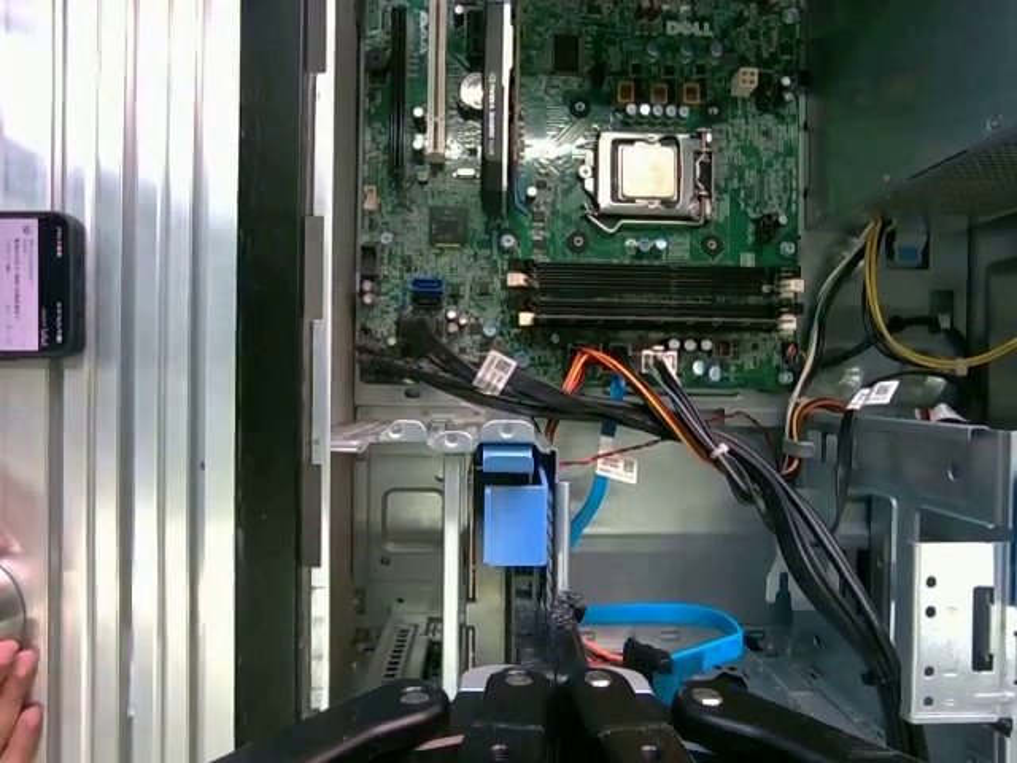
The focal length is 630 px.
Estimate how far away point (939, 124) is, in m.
0.253
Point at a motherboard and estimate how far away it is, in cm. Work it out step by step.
Location: (580, 162)
Opposite edges: (363, 195), (798, 195)
Apparent size = 798 - 363 = 435 px
Actual size: about 24.1 cm
Distance = focal length * actual size / apparent size = 630 * 24.1 / 435 = 34.9 cm
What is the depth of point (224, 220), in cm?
35.7
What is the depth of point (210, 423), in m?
0.358
